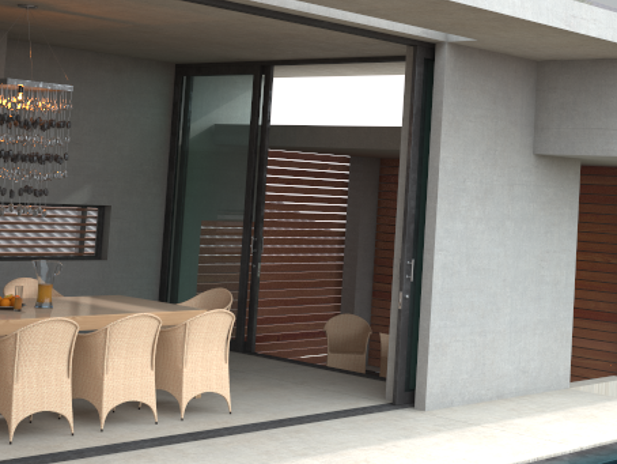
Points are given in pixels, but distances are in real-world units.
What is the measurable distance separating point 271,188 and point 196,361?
6.69 meters

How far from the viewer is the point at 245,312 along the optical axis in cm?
1363

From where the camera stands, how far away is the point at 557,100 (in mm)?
11414

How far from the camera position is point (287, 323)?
16765mm

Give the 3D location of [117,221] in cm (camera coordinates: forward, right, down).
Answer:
(1417, -217, -14)

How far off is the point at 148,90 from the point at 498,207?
497cm

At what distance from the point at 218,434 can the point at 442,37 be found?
3.90 metres

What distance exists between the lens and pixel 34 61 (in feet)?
43.5

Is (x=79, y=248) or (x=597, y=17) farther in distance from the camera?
(x=79, y=248)

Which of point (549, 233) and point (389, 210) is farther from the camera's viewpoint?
point (389, 210)

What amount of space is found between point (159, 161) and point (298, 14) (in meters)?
5.34

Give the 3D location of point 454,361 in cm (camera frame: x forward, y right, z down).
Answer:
(1096, 133, 116)

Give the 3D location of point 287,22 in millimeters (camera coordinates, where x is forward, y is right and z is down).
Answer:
(10049, -180, -1757)

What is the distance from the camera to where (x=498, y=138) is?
11208 millimetres

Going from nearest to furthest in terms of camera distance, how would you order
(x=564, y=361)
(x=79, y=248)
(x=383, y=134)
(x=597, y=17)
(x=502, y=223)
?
(x=597, y=17) → (x=502, y=223) → (x=564, y=361) → (x=383, y=134) → (x=79, y=248)

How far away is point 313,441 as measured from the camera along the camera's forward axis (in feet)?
30.5

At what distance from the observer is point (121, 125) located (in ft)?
46.3

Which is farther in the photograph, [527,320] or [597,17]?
[527,320]

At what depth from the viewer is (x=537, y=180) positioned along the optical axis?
1170cm

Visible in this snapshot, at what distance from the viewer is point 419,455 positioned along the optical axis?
29.4 ft

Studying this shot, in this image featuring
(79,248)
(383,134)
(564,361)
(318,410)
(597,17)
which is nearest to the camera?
(597,17)

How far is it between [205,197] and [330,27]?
4.65 metres

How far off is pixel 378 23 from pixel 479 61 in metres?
1.41
